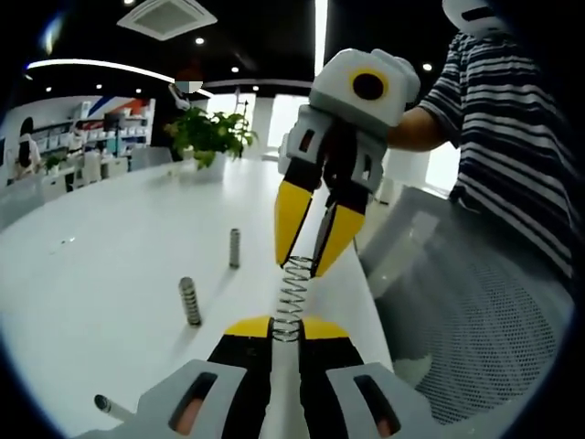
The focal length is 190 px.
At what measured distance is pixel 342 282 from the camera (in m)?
0.270

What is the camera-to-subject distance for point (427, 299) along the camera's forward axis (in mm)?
204

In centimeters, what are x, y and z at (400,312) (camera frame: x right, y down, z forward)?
(16.7, 12.7, 23.3)

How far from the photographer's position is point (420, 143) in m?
0.267

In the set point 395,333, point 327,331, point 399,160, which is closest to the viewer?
point 327,331

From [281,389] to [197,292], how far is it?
0.148 meters

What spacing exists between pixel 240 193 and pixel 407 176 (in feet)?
13.543

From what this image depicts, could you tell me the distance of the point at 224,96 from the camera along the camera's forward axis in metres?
4.337

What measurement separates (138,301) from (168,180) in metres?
0.715

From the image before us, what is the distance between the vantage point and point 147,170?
3.082ft

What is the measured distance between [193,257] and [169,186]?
529 millimetres

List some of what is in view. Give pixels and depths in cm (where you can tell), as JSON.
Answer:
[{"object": "mesh chair", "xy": [475, 302]}, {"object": "spring", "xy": [292, 294]}, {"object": "bare pin", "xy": [234, 247], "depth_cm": 25.3}]

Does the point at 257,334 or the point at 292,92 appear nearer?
the point at 257,334

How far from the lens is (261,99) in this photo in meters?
4.316

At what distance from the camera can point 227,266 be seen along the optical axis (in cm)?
26.6

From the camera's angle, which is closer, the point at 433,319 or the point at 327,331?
the point at 327,331

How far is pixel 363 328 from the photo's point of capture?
190 mm

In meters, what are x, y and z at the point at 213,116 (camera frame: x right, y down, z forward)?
(-0.315, -0.460, 0.670)
